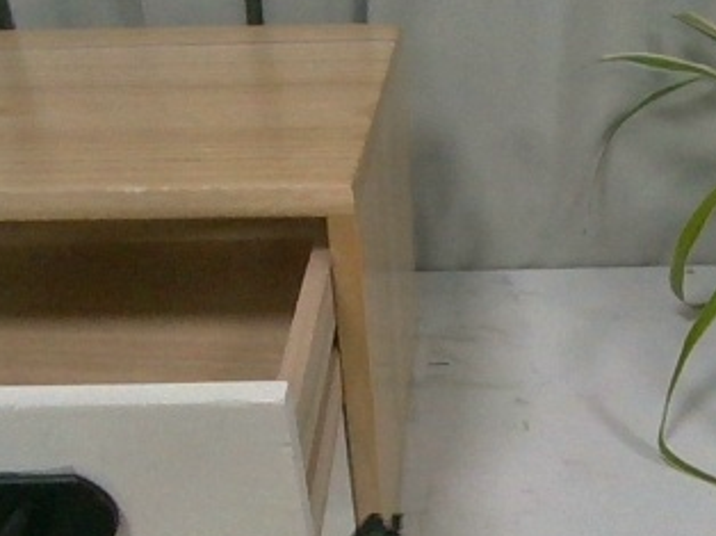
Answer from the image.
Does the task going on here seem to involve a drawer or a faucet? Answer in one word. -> Drawer
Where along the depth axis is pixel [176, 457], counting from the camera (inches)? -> 10.0 inches or so.
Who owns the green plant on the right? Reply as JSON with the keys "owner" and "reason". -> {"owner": null, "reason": "I can't tell who owns the plant from a photo."}
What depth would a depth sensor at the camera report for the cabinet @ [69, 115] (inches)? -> That's 16.7 inches.
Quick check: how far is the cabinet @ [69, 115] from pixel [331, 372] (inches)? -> Best guess: 7.1 inches.
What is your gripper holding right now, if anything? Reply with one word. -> Nothing
